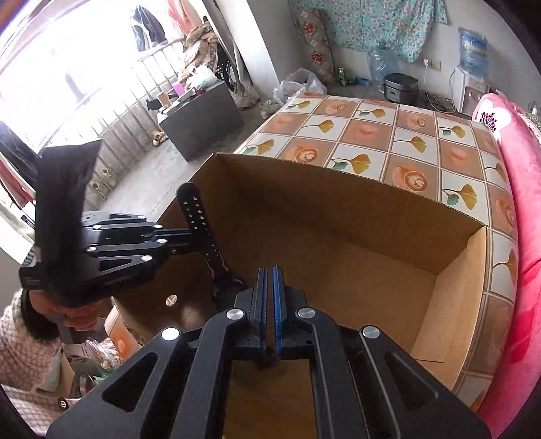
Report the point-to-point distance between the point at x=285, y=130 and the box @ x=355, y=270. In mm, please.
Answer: It's about 343 millimetres.
